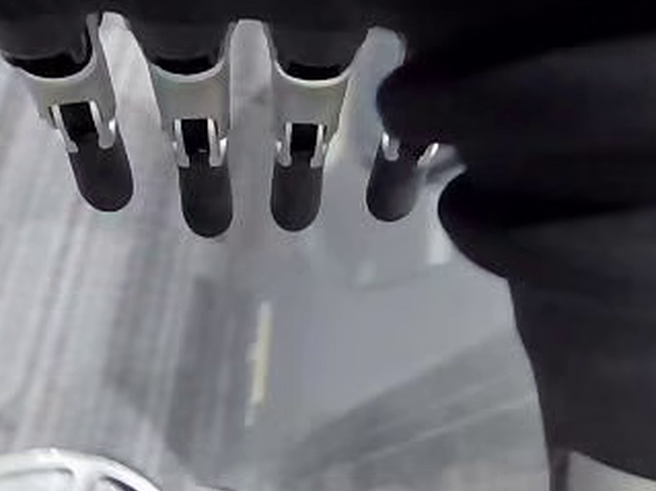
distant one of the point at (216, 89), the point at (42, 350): the point at (42, 350)
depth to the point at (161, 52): 4.6 inches
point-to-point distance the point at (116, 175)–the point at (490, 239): 4.7 inches
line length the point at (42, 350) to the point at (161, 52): 22.5 inches
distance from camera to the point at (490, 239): 2.6 inches
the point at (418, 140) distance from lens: 2.9 inches
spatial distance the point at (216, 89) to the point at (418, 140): 3.3 inches
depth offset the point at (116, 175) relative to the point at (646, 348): 3.8 inches
